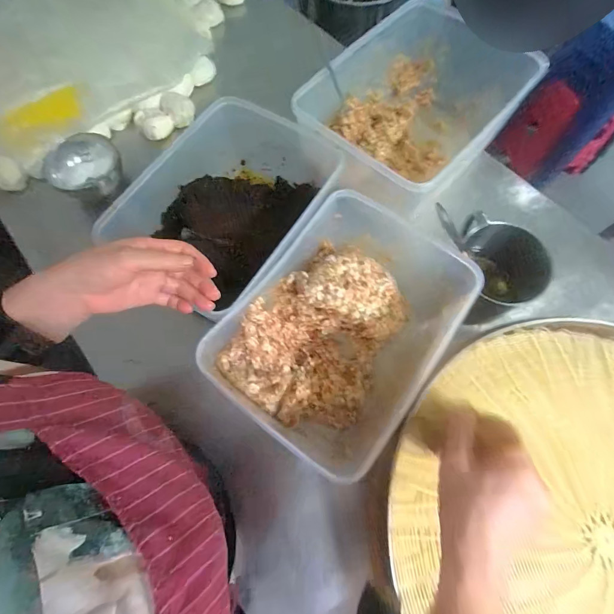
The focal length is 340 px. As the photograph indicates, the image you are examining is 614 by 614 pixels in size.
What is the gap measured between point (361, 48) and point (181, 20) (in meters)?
0.523

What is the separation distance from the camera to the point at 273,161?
611 millimetres

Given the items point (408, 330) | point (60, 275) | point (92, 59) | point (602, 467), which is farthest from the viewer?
point (92, 59)

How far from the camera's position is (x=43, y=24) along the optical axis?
2.971 feet

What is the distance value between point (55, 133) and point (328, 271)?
1.980 ft

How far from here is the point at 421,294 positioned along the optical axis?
55.5 cm

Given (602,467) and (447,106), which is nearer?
(602,467)

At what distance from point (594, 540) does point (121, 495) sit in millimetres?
487

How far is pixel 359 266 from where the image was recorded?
0.487m

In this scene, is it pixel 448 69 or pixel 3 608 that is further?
pixel 448 69

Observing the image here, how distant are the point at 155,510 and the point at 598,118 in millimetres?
1869

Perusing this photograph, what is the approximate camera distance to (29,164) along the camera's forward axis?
2.171 ft

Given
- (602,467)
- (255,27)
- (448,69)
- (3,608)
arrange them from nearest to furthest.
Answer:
(3,608), (602,467), (448,69), (255,27)

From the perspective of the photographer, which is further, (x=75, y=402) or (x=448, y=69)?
(x=448, y=69)

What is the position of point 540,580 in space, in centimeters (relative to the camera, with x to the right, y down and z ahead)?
(25.2, 29.5, 36.9)

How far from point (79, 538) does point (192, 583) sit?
71 millimetres

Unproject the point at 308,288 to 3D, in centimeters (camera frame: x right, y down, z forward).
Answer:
(0.2, -2.4, 44.5)

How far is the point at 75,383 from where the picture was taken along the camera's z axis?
25.4 cm

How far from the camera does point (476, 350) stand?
45.4cm

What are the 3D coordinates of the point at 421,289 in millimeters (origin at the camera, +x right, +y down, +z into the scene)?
(183, -28, 546)

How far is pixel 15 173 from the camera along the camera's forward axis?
67.2cm

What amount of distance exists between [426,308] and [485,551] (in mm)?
366

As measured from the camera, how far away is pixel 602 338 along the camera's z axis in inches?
17.93
